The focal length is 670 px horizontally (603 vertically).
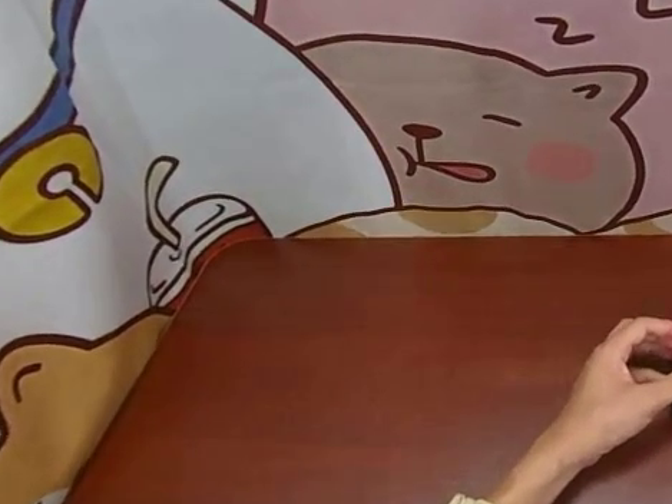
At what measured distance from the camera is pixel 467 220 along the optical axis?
69.4 centimetres

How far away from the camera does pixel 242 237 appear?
79.7 centimetres

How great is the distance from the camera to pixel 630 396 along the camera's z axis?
45.3 cm

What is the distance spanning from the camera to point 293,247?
2.542 feet

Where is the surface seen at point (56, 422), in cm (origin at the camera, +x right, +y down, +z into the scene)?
(-19.8, 13.9, 58.8)

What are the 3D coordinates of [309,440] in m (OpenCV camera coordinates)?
(-0.018, 0.168, 0.578)

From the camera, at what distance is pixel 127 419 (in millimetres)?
650

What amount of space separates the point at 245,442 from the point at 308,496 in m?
0.08

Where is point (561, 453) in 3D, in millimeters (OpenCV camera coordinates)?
(151, 154, 447)

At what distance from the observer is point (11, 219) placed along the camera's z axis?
53.5 cm

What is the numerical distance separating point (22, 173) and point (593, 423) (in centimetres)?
43.6

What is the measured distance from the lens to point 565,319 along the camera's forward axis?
613 millimetres

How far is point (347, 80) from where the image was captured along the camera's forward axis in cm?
57.4

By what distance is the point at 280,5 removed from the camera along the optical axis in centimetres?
53.2
